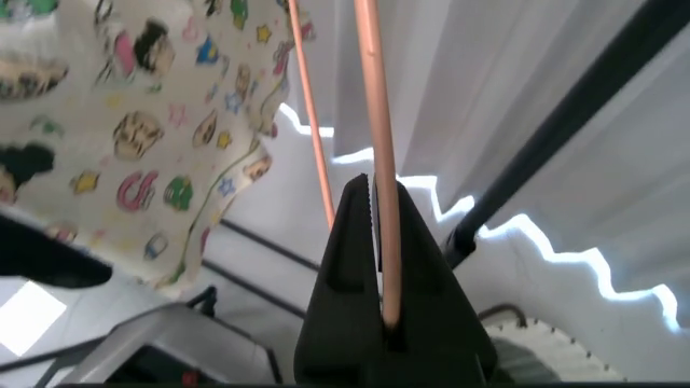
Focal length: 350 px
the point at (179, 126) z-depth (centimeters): 38
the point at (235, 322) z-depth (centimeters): 105
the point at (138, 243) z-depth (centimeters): 37
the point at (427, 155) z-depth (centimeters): 110
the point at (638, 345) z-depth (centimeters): 106
